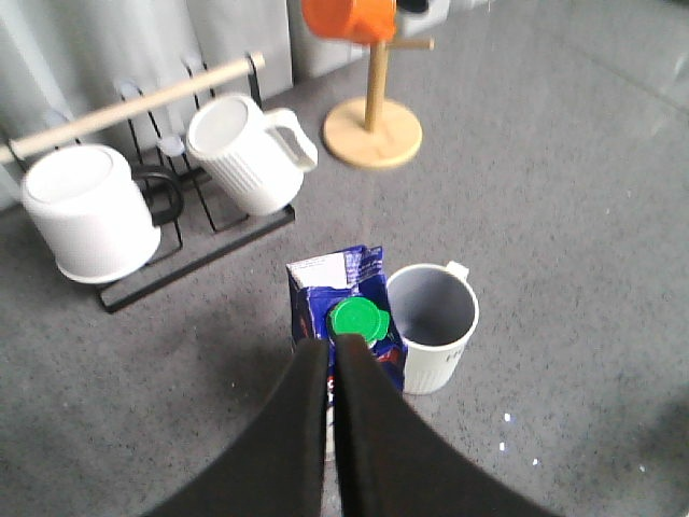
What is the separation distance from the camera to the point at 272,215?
0.618m

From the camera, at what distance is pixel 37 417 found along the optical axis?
1.552ft

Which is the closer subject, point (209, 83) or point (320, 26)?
point (209, 83)

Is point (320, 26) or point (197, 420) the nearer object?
point (197, 420)

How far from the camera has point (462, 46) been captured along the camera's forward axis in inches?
33.02

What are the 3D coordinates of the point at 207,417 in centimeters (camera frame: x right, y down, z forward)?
(-12.4, 16.5, 47.9)

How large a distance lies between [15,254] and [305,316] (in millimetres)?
414

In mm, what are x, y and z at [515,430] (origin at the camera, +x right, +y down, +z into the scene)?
(152, 174, 475)

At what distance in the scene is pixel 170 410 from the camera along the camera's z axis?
48.1 cm

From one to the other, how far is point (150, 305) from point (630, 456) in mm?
470

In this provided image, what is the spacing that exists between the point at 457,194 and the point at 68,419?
1.561 ft

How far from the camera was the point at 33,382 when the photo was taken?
492mm

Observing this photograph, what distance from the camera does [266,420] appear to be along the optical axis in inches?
3.12

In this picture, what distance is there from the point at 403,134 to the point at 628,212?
0.291m

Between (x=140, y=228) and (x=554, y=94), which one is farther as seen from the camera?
(x=554, y=94)

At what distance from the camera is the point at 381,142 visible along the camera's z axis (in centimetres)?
70.4

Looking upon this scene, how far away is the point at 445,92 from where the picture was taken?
0.774m

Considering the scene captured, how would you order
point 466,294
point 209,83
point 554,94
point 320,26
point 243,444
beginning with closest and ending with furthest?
point 243,444 → point 466,294 → point 209,83 → point 320,26 → point 554,94

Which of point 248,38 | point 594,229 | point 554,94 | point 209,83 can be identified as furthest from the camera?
point 554,94

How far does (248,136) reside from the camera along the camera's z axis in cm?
46.9

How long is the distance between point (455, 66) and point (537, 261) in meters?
0.365

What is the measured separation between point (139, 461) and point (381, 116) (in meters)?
0.504

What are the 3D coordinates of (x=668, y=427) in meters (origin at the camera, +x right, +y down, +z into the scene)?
(0.287, 0.171, 0.472)
